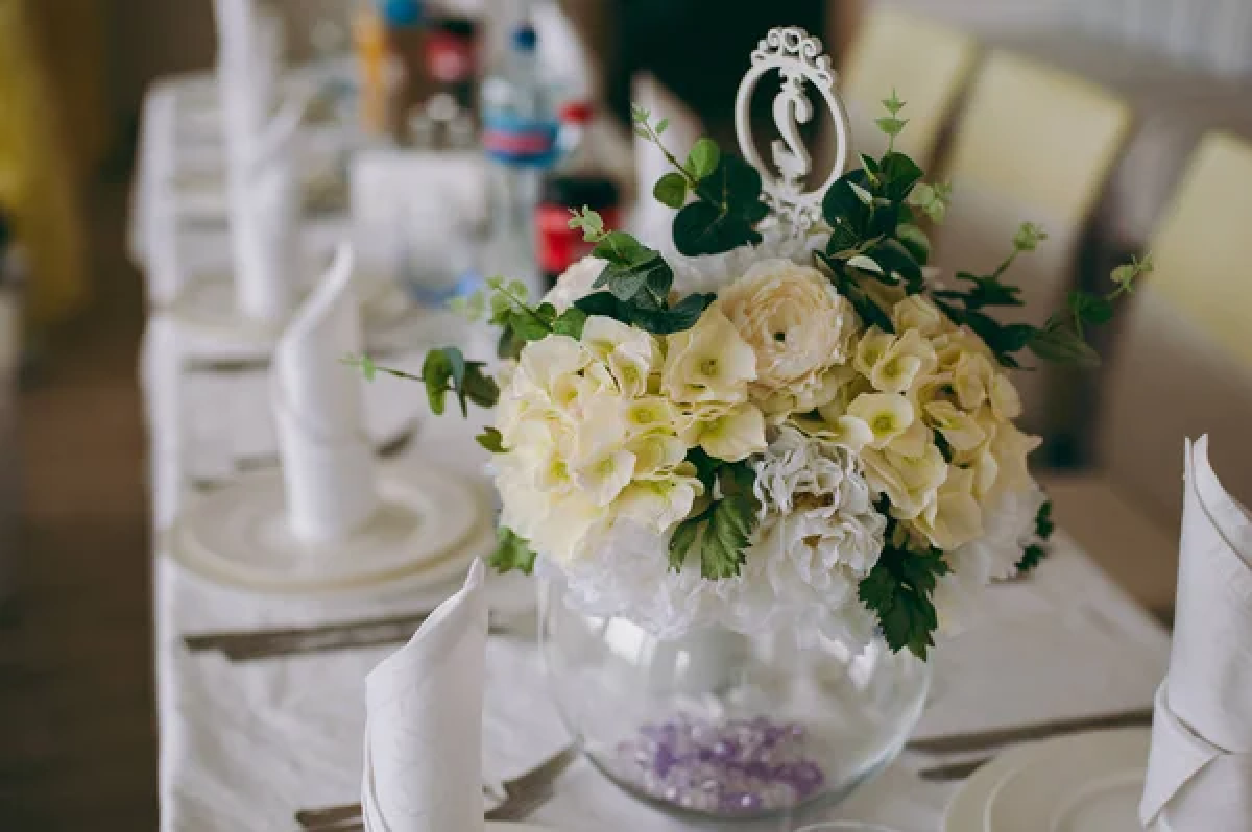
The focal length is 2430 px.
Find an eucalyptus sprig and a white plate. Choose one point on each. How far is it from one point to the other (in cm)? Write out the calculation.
Eucalyptus sprig: pixel (441, 378), depth ≈ 163.4 cm
White plate: pixel (366, 559), depth ≈ 193.0 cm
Offset in the image plane ≈ 16.2 cm
Depth offset = 193.0 − 163.4 = 29.6 cm
Straight-line distance = √(offset in the image plane² + depth offset²) = √(16.2² + 29.6²) = 33.7 cm
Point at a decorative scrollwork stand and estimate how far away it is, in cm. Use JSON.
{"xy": [787, 119], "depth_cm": 163.7}
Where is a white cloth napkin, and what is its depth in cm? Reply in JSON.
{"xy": [324, 413], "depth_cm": 191.3}
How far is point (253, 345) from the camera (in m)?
2.427
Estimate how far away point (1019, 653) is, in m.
1.874
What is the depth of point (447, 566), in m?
1.931
